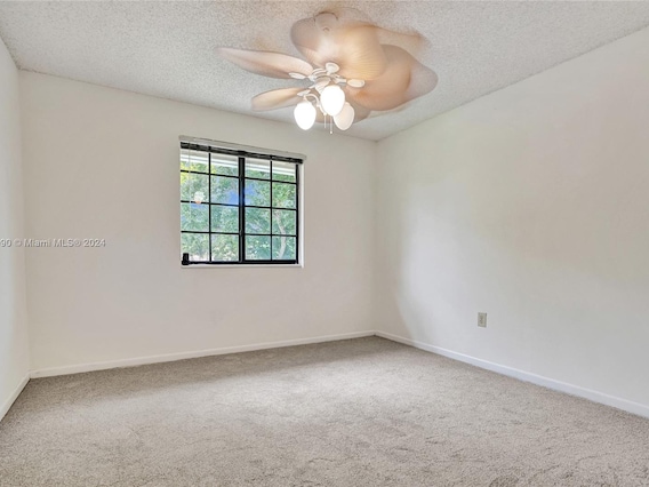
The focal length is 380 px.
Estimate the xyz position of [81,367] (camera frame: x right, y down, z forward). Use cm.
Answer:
(-197, 101, 310)

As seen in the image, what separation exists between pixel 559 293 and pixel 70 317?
378 centimetres

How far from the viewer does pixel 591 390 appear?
258 cm

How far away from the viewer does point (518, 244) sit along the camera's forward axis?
121 inches

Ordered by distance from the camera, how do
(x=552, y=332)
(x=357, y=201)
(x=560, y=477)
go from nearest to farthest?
(x=560, y=477)
(x=552, y=332)
(x=357, y=201)

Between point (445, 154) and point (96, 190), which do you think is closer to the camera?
point (96, 190)

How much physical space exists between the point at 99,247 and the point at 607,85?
3943mm

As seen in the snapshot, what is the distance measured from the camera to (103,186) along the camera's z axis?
3201 millimetres

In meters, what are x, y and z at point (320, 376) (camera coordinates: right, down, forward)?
(-0.03, 1.07, 3.08)

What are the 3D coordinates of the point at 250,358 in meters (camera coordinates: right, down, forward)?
(-0.69, 1.07, 3.57)

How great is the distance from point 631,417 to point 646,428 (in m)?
0.13

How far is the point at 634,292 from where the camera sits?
2384 mm

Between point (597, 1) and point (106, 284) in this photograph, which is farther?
point (106, 284)

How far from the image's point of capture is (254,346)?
3.87 meters

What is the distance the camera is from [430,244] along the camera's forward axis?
3904 mm

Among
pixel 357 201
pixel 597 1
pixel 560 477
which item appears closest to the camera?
pixel 560 477

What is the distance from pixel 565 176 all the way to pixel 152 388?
3.34 metres

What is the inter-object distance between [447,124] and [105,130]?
3.08 meters

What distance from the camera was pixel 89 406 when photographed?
2434 millimetres

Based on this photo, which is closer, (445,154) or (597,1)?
(597,1)

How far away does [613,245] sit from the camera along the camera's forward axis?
8.15ft

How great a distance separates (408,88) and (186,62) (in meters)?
1.62

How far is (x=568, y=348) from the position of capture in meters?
2.72
